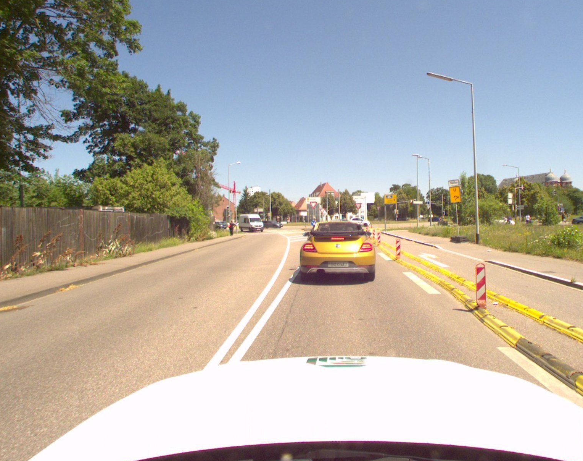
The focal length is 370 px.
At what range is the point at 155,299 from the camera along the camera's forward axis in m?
7.95

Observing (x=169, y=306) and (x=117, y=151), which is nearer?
(x=169, y=306)

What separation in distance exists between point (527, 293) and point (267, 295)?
16.8 feet

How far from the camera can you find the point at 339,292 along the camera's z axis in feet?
25.2

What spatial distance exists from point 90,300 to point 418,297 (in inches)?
265

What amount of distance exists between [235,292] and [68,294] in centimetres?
431

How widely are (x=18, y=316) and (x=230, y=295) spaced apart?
373 cm

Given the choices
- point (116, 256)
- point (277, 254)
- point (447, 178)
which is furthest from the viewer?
point (447, 178)

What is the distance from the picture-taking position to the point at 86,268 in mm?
13462

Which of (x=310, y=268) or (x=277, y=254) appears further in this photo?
(x=277, y=254)

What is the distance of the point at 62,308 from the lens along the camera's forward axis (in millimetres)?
7818

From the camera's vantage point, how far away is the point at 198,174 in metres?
37.0

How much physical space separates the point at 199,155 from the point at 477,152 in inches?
1047

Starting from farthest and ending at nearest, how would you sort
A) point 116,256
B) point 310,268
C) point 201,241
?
point 201,241 > point 116,256 > point 310,268

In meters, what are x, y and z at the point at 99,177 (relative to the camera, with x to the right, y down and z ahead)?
(-16.06, -4.52, 33.29)

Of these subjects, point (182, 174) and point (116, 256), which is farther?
point (182, 174)

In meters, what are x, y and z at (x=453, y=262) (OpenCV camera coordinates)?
(5.46, 1.05, 11.91)

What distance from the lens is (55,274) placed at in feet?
39.5

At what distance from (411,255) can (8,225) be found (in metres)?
13.0

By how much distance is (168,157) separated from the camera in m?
34.3

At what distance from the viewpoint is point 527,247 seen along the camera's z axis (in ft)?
45.5

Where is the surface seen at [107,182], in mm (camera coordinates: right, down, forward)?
(-14091, -3714, 30486)

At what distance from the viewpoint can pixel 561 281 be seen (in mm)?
7839
